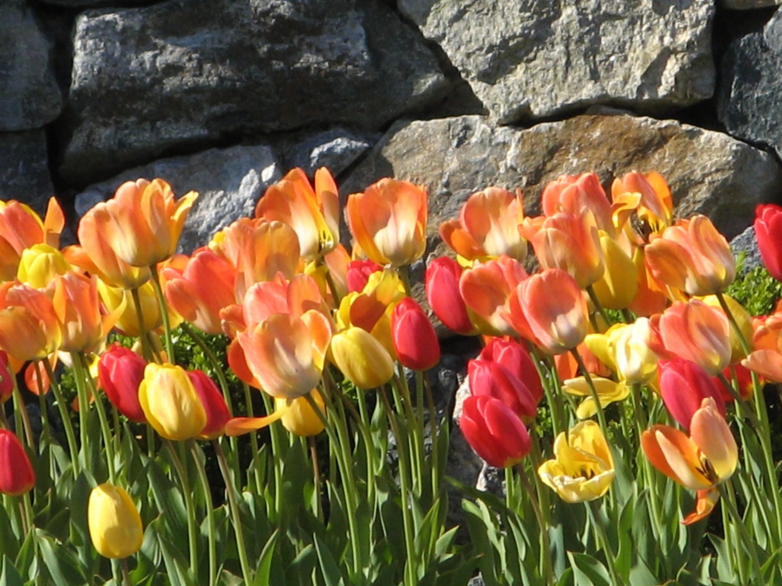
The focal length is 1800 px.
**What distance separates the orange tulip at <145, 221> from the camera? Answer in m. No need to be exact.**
1.5 m

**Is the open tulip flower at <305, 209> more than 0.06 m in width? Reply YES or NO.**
YES

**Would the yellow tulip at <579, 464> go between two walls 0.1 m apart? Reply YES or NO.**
YES

